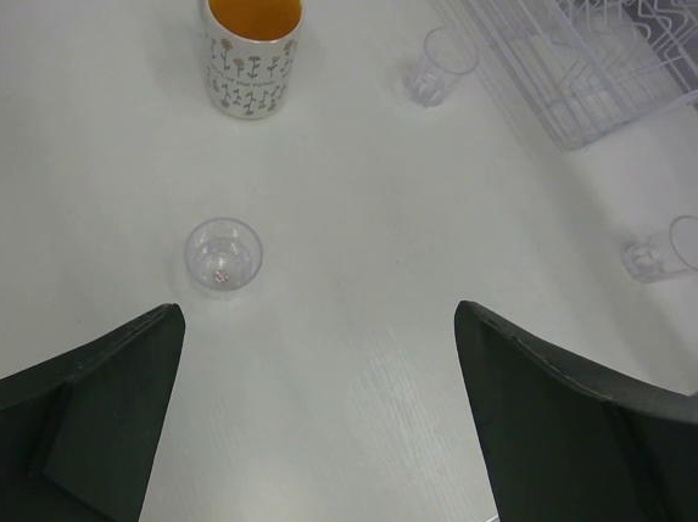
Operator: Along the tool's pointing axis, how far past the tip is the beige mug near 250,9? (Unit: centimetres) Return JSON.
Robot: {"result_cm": 39.5}
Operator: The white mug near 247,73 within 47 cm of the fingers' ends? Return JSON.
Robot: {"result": true}
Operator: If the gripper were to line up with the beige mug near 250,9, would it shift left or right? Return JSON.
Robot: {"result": "left"}
